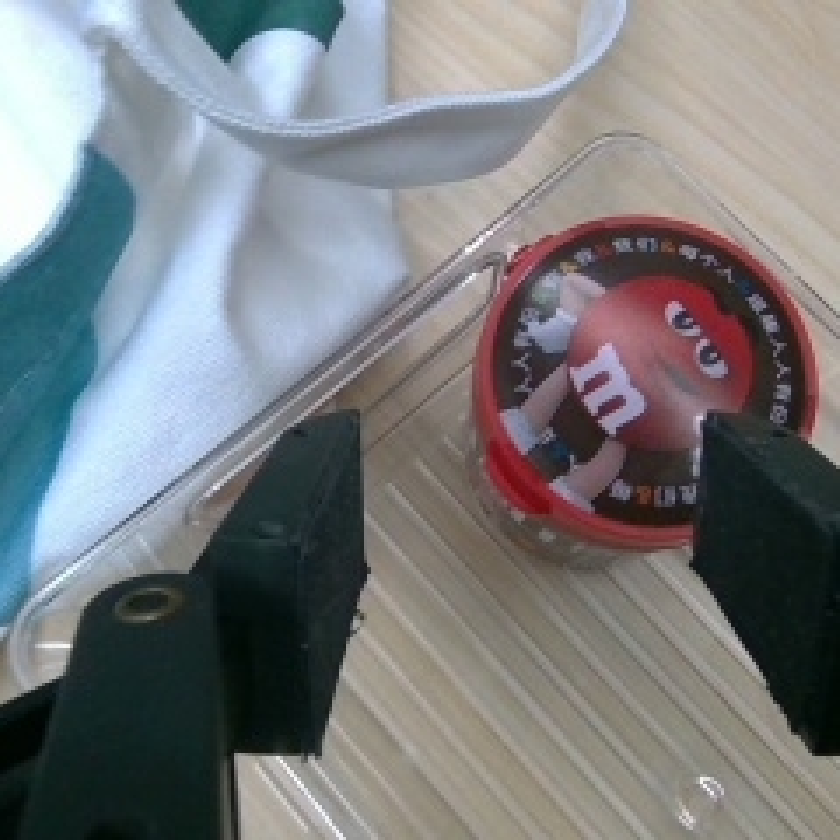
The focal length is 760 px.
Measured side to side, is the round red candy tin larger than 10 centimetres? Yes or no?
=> No
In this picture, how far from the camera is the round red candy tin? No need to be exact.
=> 14 centimetres
